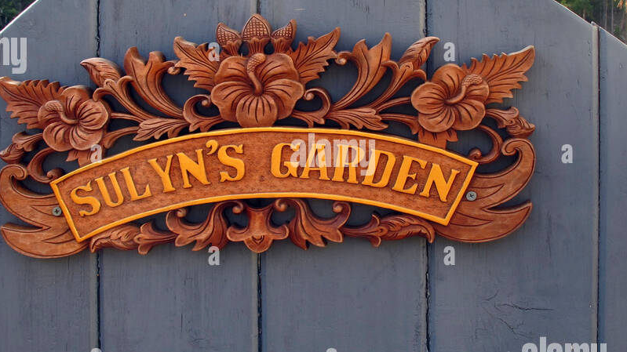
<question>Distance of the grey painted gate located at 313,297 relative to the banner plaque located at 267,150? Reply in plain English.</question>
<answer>The distance is about 15.8 cm.</answer>
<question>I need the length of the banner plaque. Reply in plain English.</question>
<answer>About 51.1 cm.</answer>
